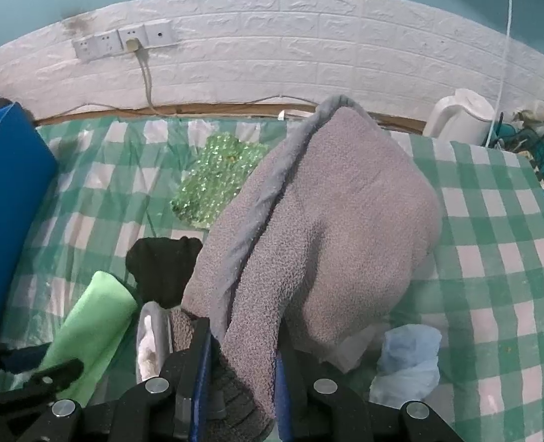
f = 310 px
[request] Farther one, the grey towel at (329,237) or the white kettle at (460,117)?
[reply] white kettle
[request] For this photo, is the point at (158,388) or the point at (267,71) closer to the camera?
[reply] point at (158,388)
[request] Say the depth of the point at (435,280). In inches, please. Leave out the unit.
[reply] 10.3
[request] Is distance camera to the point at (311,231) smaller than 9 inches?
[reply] Yes
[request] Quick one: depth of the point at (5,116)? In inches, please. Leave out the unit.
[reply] 8.8
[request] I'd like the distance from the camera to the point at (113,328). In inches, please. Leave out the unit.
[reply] 8.1
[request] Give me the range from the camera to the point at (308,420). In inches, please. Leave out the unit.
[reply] 2.6
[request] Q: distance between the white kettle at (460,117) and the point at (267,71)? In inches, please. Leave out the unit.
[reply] 20.7
